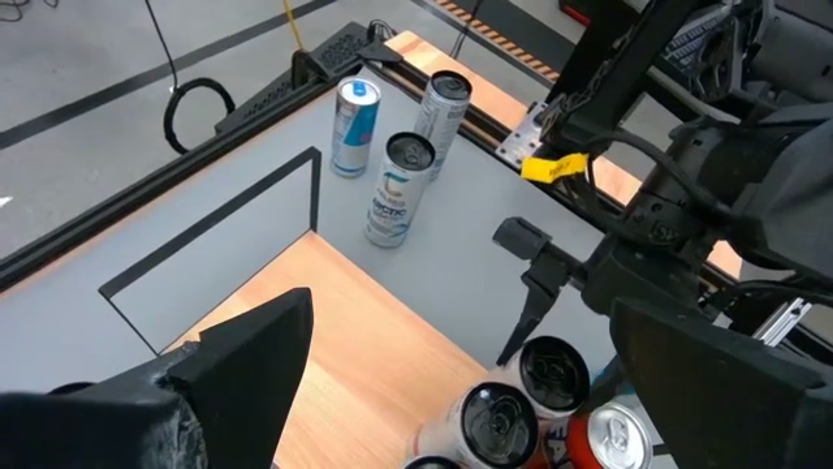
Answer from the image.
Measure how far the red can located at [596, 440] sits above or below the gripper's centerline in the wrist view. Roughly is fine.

down by 0.19 m

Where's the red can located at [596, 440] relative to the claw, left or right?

right

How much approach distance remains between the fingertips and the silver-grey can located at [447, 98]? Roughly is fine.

0.44 m

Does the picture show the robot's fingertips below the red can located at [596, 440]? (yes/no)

no

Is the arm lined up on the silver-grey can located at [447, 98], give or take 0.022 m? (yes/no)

no

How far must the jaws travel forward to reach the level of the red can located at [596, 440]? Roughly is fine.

0.15 m

